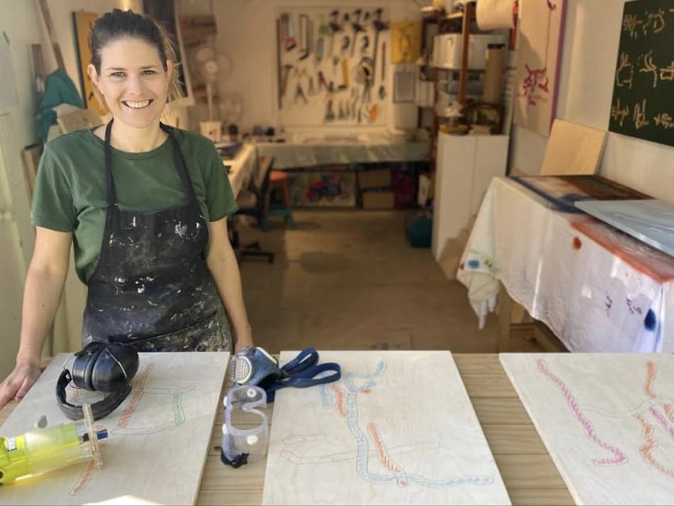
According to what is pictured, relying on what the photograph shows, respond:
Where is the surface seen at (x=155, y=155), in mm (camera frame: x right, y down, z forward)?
(-375, -202, 1255)

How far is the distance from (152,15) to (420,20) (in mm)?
3892

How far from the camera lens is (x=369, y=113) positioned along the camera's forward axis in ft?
18.3

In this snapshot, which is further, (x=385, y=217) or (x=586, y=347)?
(x=385, y=217)

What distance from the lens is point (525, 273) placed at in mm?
2239

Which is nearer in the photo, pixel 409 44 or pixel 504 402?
pixel 504 402

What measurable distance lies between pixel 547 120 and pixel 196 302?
2.20m

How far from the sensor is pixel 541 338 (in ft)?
8.78

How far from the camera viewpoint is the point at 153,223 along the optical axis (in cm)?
125

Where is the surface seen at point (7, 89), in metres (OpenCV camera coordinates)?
(-0.93, -0.46, 1.72)

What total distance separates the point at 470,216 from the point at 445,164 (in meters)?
0.39

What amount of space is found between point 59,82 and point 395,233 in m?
3.15

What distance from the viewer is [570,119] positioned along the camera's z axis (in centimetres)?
268

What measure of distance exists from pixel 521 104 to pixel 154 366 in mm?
2877

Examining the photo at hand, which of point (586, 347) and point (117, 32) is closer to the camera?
point (117, 32)

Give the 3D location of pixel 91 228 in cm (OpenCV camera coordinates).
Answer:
(-49, -5, 122)

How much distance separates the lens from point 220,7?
337 centimetres

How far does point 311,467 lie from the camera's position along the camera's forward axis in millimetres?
790

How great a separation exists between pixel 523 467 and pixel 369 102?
16.4 feet

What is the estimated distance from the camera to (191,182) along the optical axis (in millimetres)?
1287

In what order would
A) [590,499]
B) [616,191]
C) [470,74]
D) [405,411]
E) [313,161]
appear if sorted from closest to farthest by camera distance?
[590,499]
[405,411]
[616,191]
[470,74]
[313,161]

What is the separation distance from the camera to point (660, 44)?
199 cm

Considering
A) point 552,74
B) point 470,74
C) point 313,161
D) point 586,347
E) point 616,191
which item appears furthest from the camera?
point 313,161
